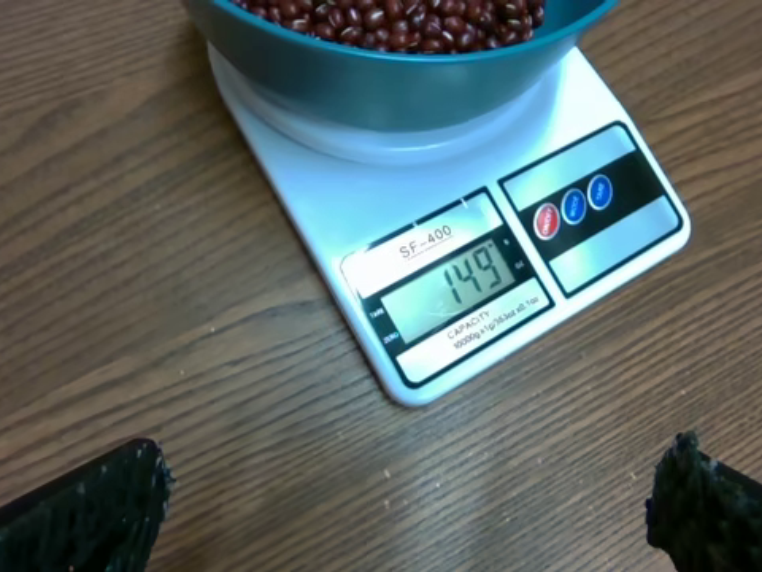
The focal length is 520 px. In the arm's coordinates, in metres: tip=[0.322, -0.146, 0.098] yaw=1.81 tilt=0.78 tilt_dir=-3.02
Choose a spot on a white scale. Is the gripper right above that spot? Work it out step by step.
White scale: pixel (478, 223)
Spot straight below the gripper: (385, 463)
Gap right in the picture ~ 0.033 m
Gap up in the picture ~ 0.091 m
Picture right, in the arm's axes = (cos(yaw), sin(yaw)) = (cos(1.81), sin(1.81)) = (-0.237, 0.972)
Picture up, in the arm's axes = (-sin(yaw), cos(yaw)) = (-0.972, -0.237)
Move = gap right * picture right + gap up * picture up = 0.033 * (-0.237, 0.972) + 0.091 * (-0.972, -0.237) = (-0.096, 0.011) m
Goal = tip + move = (0.322, -0.146) + (-0.096, 0.011) = (0.226, -0.135) m
Length of the move = sqrt((-0.096)**2 + 0.011**2) = 0.097 m
Lined up (within 0.02 m)? 0.097 >= 0.02, so no
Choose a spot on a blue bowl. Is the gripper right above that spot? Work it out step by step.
Blue bowl: pixel (351, 86)
Spot straight below the gripper: (385, 463)
Gap right in the picture ~ -0.017 m
Gap up in the picture ~ 0.099 m
Picture right, in the arm's axes = (cos(yaw), sin(yaw)) = (cos(1.81), sin(1.81)) = (-0.237, 0.972)
Picture up, in the arm's axes = (-sin(yaw), cos(yaw)) = (-0.972, -0.237)
Move = gap right * picture right + gap up * picture up = -0.017 * (-0.237, 0.972) + 0.099 * (-0.972, -0.237) = (-0.092, -0.040) m
Goal = tip + move = (0.322, -0.146) + (-0.092, -0.040) = (0.230, -0.186) m
Length of the move = sqrt((-0.092)**2 + (-0.040)**2) = 0.100 m
Lined up (within 0.02 m)? 0.100 >= 0.02, so no
